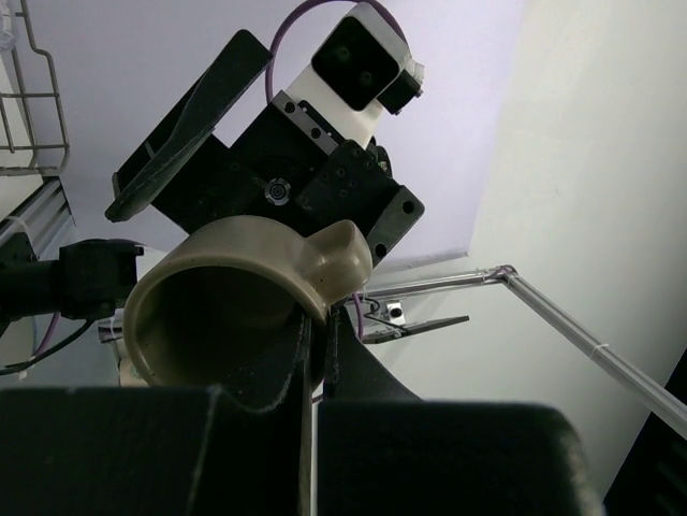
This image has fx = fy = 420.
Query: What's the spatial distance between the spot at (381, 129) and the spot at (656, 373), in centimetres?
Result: Roughly 160.6 cm.
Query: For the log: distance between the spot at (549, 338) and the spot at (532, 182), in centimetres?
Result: Roughly 58.8 cm.
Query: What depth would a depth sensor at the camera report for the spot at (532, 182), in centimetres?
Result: Roughly 101.1 cm.
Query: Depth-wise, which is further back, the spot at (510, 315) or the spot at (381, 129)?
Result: The spot at (510, 315).
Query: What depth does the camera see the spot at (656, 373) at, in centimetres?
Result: Roughly 165.5 cm.
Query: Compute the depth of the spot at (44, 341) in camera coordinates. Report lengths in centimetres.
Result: Roughly 56.8 cm.
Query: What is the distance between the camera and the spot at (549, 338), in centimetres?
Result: Roughly 134.5 cm.
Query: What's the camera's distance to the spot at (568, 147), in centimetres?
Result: Roughly 99.1 cm.
